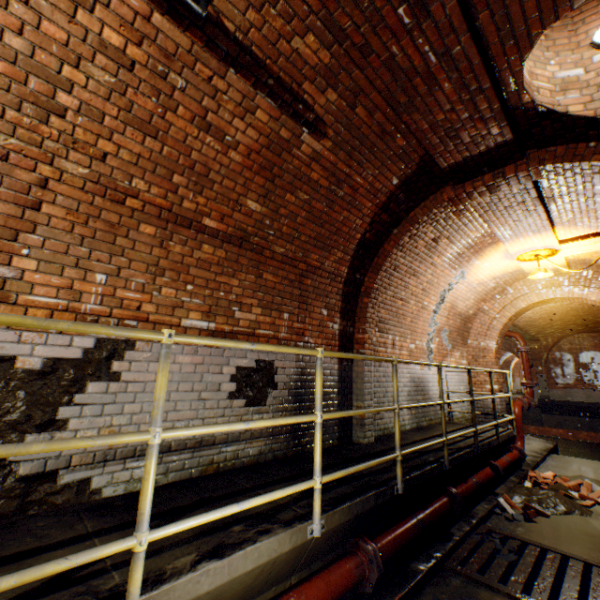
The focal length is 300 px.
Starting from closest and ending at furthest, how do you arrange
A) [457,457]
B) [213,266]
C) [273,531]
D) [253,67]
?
[273,531] < [253,67] < [213,266] < [457,457]

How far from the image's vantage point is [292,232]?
13.0ft

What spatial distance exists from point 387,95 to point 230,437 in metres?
3.94

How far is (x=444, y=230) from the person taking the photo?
552 centimetres

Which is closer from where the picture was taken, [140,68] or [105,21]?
[105,21]

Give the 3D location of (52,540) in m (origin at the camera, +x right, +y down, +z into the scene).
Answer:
(-1.51, 1.47, 1.84)

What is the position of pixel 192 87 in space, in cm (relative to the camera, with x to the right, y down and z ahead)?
(-93, -185, 261)

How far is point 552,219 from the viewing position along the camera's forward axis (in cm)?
538

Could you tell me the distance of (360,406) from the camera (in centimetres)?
484

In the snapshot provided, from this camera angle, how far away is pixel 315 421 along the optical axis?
7.72 ft

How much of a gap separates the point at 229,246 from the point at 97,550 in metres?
2.77

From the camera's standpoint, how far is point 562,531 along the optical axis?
13.8 ft

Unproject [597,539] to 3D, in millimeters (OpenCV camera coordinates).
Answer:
(3969, 3194, 4000)

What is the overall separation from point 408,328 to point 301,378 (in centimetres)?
336

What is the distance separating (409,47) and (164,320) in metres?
3.30

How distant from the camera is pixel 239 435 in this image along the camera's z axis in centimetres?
342

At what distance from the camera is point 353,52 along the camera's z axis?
2600mm

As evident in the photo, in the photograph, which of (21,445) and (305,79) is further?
(305,79)

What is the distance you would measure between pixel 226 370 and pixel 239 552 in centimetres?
182

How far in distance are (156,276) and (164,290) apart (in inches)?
6.2

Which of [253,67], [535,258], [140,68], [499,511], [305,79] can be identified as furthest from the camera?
[535,258]

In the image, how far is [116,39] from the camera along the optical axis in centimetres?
223

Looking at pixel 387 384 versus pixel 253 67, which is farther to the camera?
pixel 387 384
